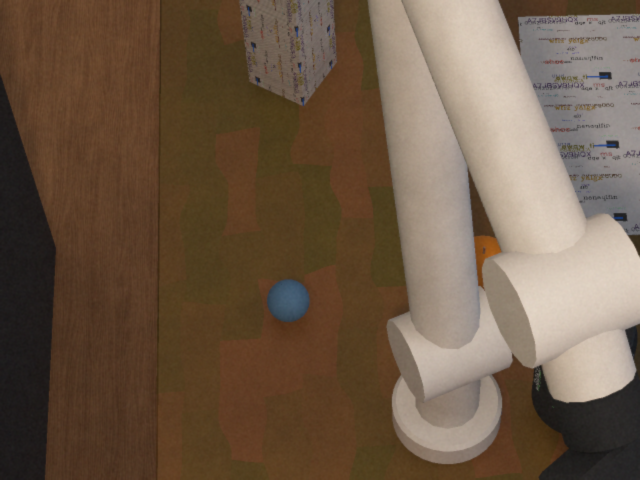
Of the spot at pixel (150, 132) and the ball located at (288, 300), the more remote from the camera is the spot at pixel (150, 132).
The range from the camera to the spot at pixel (365, 9) is 195 centimeters.
From the lens, the spot at pixel (420, 83) is about 128 centimeters away.
